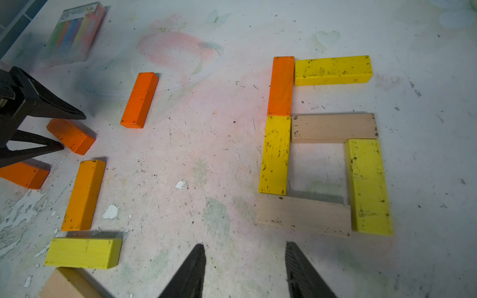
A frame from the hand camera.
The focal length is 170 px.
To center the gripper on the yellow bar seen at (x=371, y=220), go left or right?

I'm going with right.

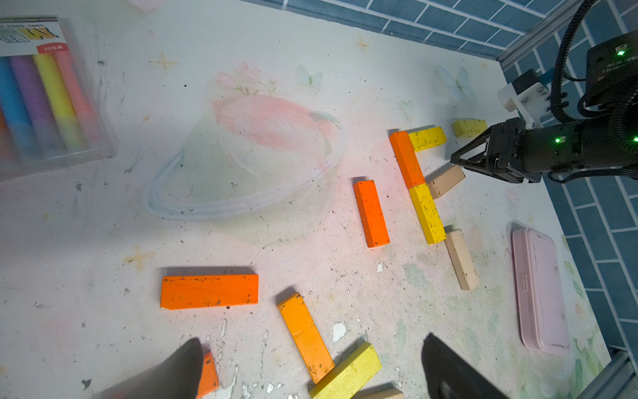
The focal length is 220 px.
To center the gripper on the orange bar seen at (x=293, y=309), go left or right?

I'm going with left.

